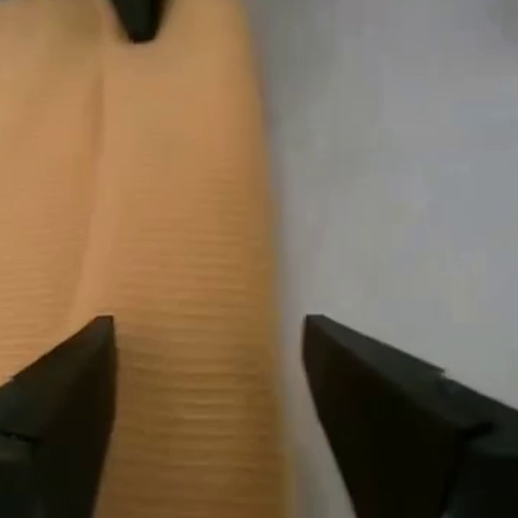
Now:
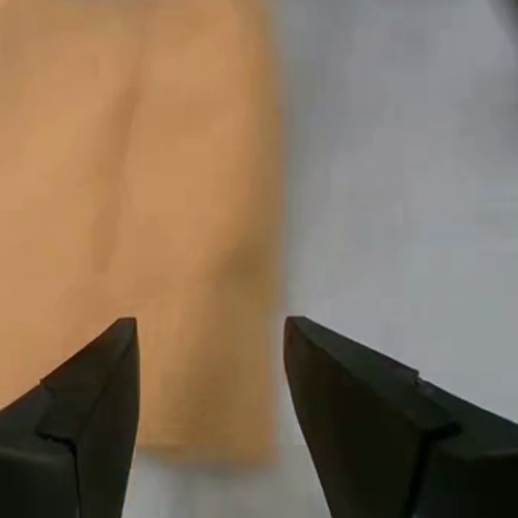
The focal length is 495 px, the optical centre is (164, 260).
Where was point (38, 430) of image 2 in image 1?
on the gripper
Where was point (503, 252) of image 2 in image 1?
[510, 129]
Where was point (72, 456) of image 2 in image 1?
on the gripper
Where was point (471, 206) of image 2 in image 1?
[465, 86]
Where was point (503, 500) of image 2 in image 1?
on the gripper
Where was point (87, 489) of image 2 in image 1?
on the gripper
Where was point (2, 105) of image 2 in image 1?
out of view
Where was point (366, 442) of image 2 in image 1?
on the gripper
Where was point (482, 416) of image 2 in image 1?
on the gripper
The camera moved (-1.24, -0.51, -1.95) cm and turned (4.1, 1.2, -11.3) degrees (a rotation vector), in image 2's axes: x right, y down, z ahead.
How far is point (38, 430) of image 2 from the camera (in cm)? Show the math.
Same point in image 1: it moves with the camera, so can't triangulate
Depth by eye: about 5.9 cm
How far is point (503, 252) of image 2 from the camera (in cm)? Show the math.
Same point in image 1: (510, 129)
Lens distortion: small
With the camera's turn undone = (510, 129) rotated by (-4.1, -1.2, 11.3) degrees = (506, 235)
Parallax in y = 235 - 252 = -17 px
Pixels from centre = 235 - 260 = -25 px
Depth = (focal length * move down - pixels from centre * move ahead) / parallax = (495 * (-0.51) - (-25) * (-1.95)) / (-17) = (-252.45 - 48.75) / (-17) = -301.2 / (-17) = 17.7 cm
